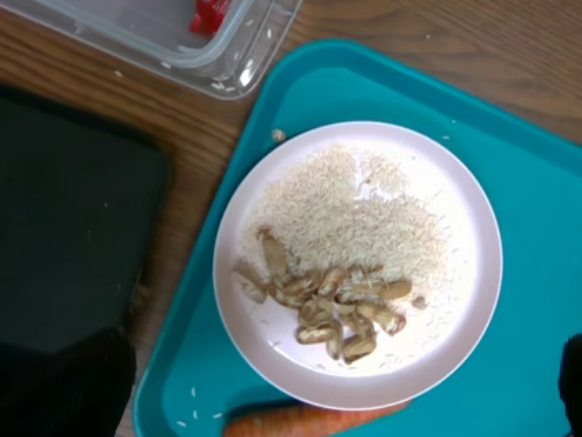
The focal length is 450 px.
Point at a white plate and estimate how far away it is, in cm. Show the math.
Pixel: (377, 385)
Edge pixels: (214, 266), (501, 266)
Span in pixels = 501 - 214 = 287 px
Real span ≈ 18.7 cm
Depth = focal length * real span / span in pixels = 450 * 18.7 / 287 = 29.3 cm
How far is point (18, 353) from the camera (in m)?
0.280
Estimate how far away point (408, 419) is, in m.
0.315
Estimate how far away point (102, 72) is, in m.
0.283
